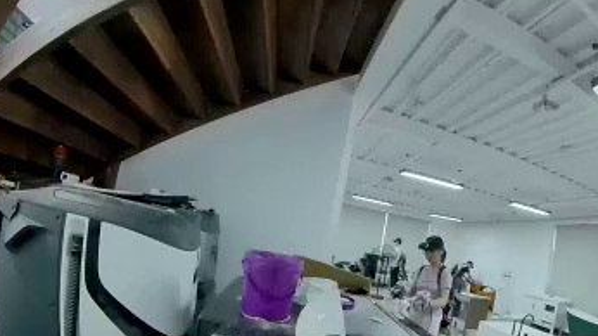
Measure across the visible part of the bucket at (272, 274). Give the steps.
Physical span: about 13.4 cm
Edges: (244, 282), (295, 291)
Span in pixels = sqrt((295 - 244)^2 + (291 - 282)^2) = 52 px
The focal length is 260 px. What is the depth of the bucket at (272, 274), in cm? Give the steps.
Depth = focal length * physical span / span in pixels = 260 * 13.4 / 52 = 67.0 cm
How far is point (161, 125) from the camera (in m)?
1.596
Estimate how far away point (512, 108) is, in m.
2.229
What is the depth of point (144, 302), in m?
0.629
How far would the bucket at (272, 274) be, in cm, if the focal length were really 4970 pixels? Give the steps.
Depth = focal length * physical span / span in pixels = 4970 * 13.4 / 52 = 1280.7 cm
